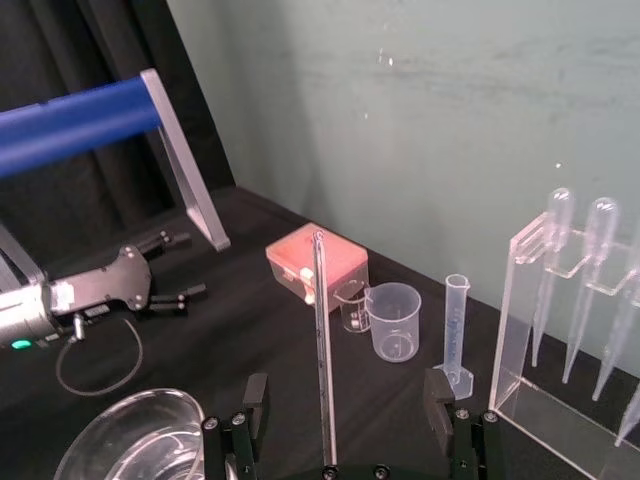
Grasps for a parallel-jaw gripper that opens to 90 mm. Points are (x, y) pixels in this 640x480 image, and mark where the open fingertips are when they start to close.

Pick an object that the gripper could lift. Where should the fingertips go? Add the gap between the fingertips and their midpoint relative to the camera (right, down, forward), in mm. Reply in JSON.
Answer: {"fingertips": [[353, 324], [436, 319]], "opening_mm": 85, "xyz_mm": [74, 79, 414]}

